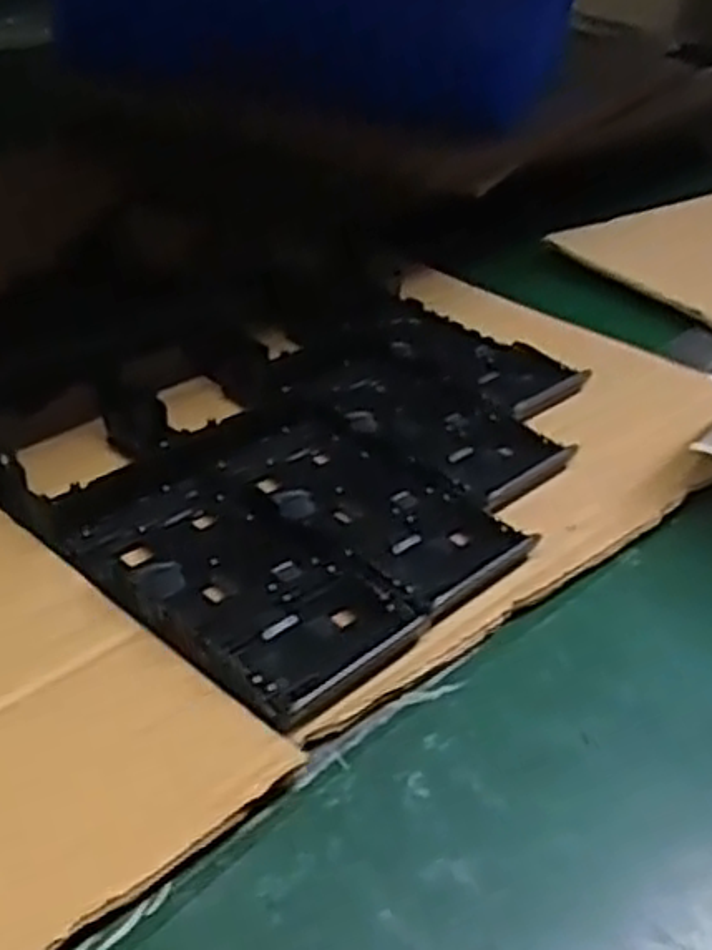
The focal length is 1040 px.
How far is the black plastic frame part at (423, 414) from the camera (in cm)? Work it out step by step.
Opposite edges: (298, 350), (540, 484)
Physical size ≈ 13.9 cm
Apparent size = √((540 − 298)² + (484 − 350)²) = 277 px
Distance from the camera = focal length × physical size ÷ apparent size = 1040 × 13.9 ÷ 277 = 52.2 cm
